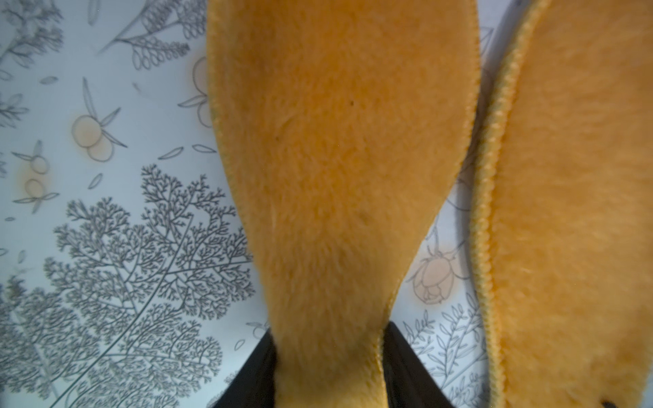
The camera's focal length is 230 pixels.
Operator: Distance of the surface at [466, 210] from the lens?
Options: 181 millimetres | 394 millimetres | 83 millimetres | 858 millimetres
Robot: 83 millimetres
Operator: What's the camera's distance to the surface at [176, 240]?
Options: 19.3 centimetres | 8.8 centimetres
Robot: 8.8 centimetres
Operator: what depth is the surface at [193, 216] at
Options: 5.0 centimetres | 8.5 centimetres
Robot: 8.5 centimetres
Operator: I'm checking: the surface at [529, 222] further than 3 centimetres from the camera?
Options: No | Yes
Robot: Yes
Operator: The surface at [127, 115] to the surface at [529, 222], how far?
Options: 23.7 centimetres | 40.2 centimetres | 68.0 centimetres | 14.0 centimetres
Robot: 14.0 centimetres
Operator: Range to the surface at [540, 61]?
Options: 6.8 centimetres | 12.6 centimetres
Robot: 6.8 centimetres
